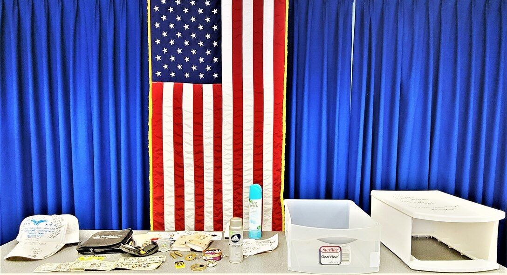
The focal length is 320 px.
Which one is farther, camera-wise: the paper with signatures located at (259,245) or the point at (310,84)? Answer: Between the point at (310,84) and the paper with signatures located at (259,245), the one that lies farther from the camera is the point at (310,84).
What is the distance between the camera and the point at (319,89)? Answer: Measured from the camera, the point at (319,89) is 140 centimetres away.
Find the depth of the white baseball cap located at (44,235). Answer: In this image, the depth of the white baseball cap located at (44,235) is roughly 121 centimetres.
